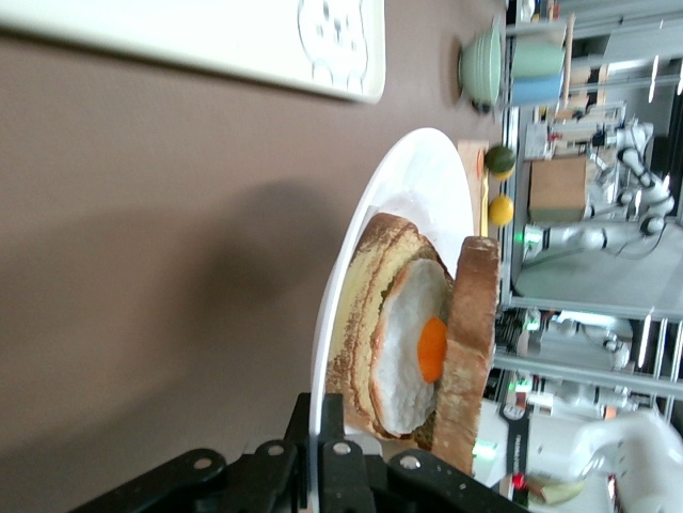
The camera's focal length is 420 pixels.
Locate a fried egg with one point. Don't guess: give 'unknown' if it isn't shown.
(411,346)
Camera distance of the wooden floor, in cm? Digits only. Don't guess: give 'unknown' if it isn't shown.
unknown
